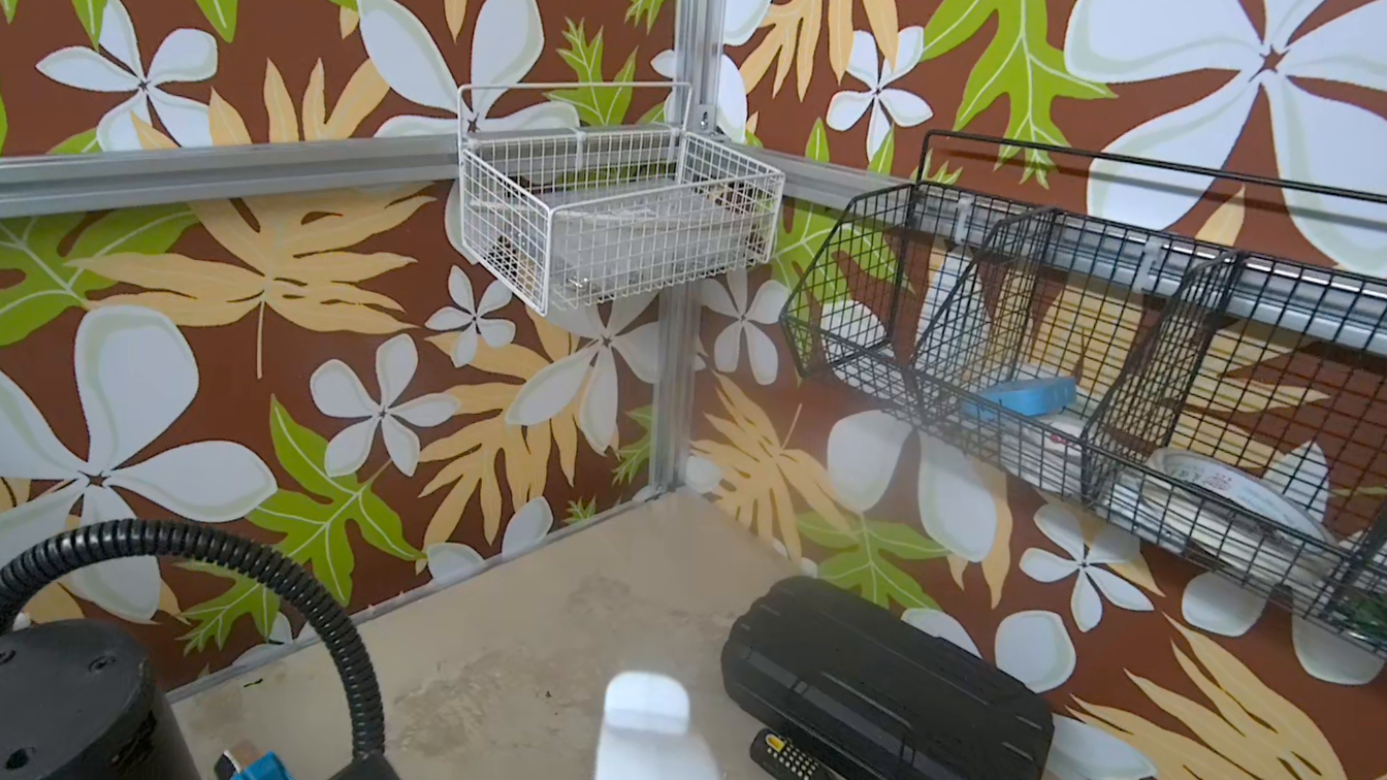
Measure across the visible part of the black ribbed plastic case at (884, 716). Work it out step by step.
Real span ≈ 14.0 cm
Edges: (845, 778), (935, 638)
Apparent span = √((935 - 845)² + (778 - 638)²) = 166 px
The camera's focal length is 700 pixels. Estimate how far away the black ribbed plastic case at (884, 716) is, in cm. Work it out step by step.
Distance from the camera = focal length × real span / apparent span = 700 × 14.0 / 166 = 59.0 cm
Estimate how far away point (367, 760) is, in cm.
14.4
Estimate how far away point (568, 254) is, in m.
0.533
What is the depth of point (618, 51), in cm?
67.6
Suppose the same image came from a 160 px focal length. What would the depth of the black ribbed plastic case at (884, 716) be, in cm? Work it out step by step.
Distance from the camera = focal length × real span / apparent span = 160 × 14.0 / 166 = 13.5 cm
